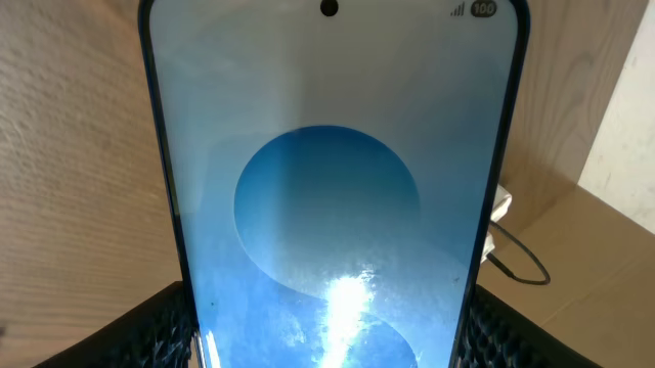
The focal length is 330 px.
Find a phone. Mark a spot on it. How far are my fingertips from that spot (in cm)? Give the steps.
Where the fingertips would meet: pixel (326, 302), depth ~ 9.5 cm
Phone: pixel (333, 101), depth ~ 7.1 cm
Ahead = object depth - fingertip depth = 7.1 - 9.5 = -2.4 cm
Right of the fingertips ~ 0.2 cm
Down from the fingertips ~ -5.1 cm
Straight-line distance = sqrt(ahead**2 + right**2 + down**2) = sqrt((-2.4)**2 + 0.2**2 + (-5.1)**2) = 5.6 cm
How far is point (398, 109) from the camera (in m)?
0.071
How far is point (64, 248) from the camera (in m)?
0.164
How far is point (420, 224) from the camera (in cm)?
8.0
